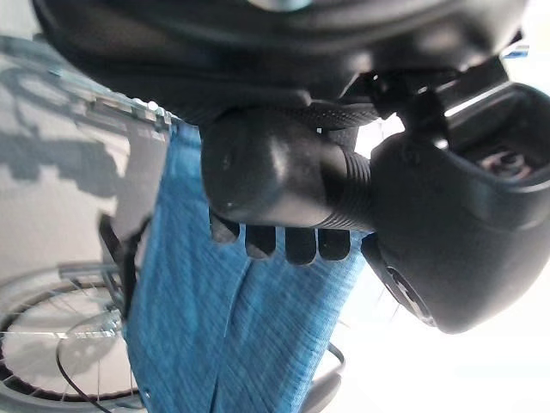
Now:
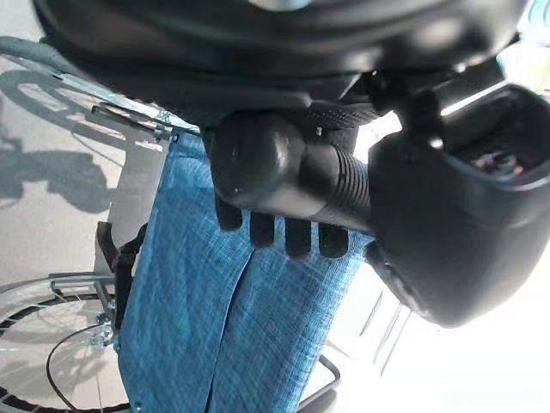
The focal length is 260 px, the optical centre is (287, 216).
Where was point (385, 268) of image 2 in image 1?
on the gripper
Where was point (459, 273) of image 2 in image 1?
on the gripper
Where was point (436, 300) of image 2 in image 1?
on the gripper
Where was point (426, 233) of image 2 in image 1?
on the gripper
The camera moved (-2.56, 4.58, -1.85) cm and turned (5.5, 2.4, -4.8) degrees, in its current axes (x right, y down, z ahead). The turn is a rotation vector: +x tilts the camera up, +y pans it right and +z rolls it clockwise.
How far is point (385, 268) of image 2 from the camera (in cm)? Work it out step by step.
Same point in image 1: it moves with the camera, so can't triangulate
Depth ≈ 8.6 cm
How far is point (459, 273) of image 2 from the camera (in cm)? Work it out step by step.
Same point in image 1: it moves with the camera, so can't triangulate
Depth ≈ 6.3 cm
